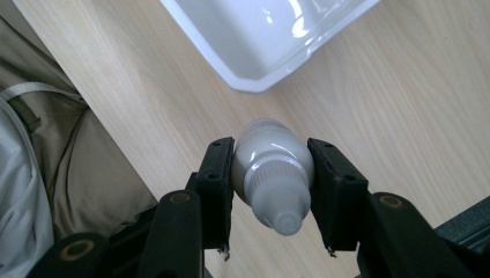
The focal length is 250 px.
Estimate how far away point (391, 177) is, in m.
0.317
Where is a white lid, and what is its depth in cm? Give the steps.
Pixel: (277, 192)
Opposite edges: (250, 181), (308, 210)
Size in pixels = sqrt((308 - 250)^2 + (210 - 181)^2) = 65 px
True size ≈ 1.9 cm
Depth = focal length * true size / size in pixels = 250 * 1.9 / 65 = 7.3 cm
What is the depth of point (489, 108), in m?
0.313
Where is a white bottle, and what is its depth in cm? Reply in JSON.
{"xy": [273, 168], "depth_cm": 7.9}
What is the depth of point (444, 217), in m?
0.332
